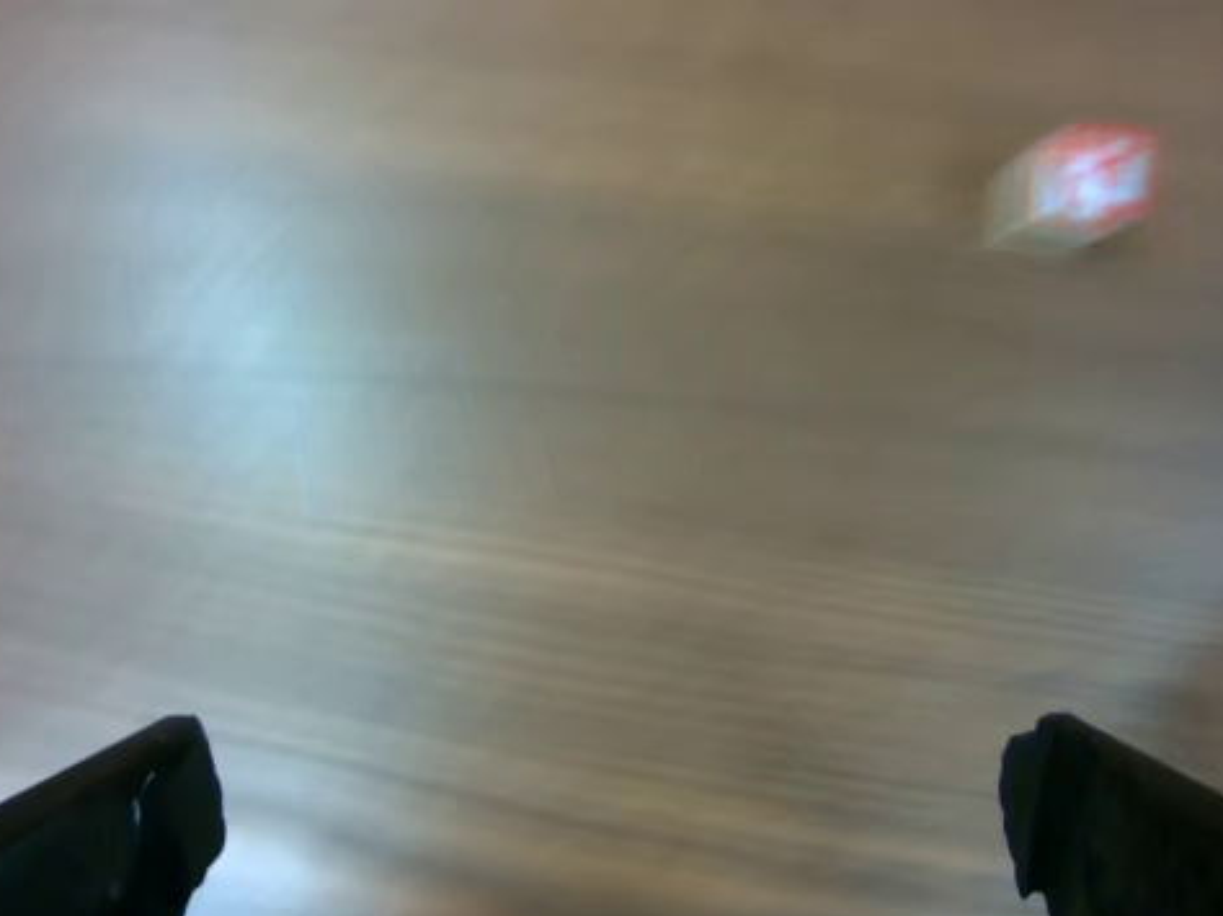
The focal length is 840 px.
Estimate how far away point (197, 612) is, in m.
0.312
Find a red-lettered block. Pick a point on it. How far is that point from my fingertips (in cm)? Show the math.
Where the fingertips would meet: pixel (617, 763), depth ≈ 9.5 cm
Red-lettered block: pixel (1072, 192), depth ≈ 29.2 cm
Forward = object depth − fingertip depth = 29.2 − 9.5 = 19.7 cm
Right of the fingertips ≈ 15.8 cm
Down from the fingertips ≈ -13.0 cm
Straight-line distance = √(forward² + right² + down²) = √(19.7² + 15.8² + (-13.0)²) = 28.4 cm
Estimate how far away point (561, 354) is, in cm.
31.9
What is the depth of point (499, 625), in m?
0.312
